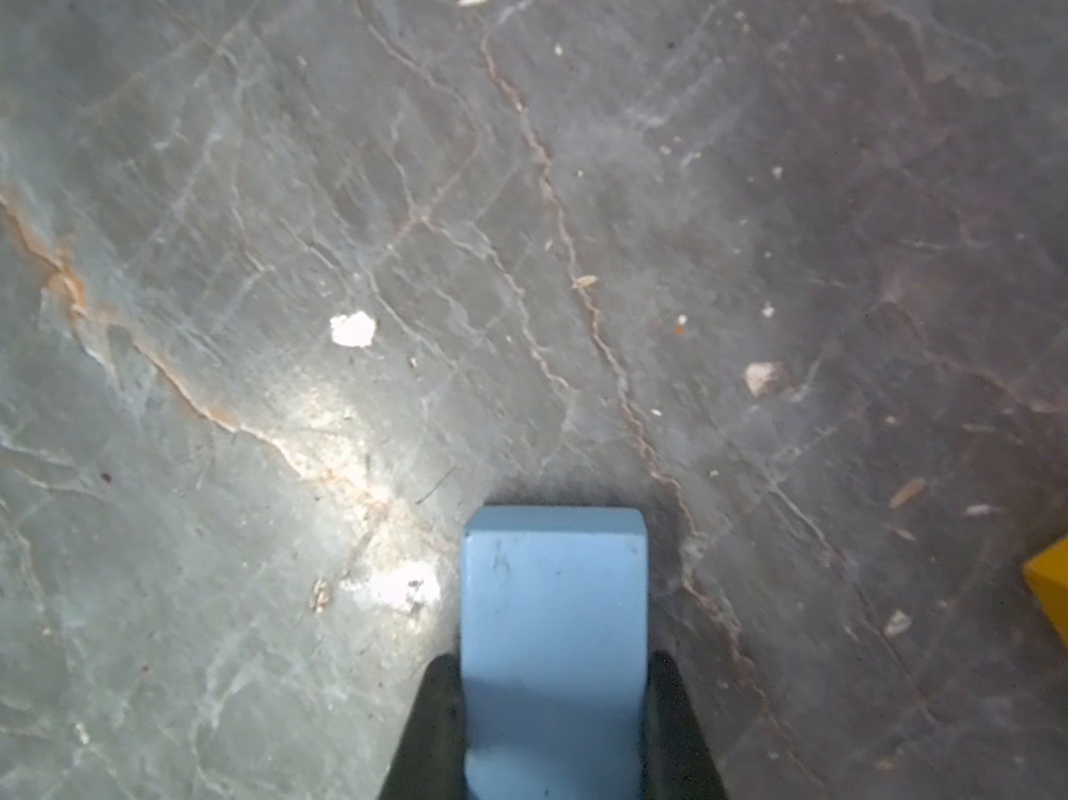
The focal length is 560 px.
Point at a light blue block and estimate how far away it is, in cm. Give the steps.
Pixel: (551, 565)
Edges: (466, 703), (641, 703)
Apparent size = 641 - 466 = 175 px
Physical size: about 2.6 cm
Distance = focal length * physical size / apparent size = 560 * 2.6 / 175 = 8.3 cm
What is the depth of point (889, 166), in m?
0.096
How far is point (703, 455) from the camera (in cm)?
9.9
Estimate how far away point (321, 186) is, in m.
0.101
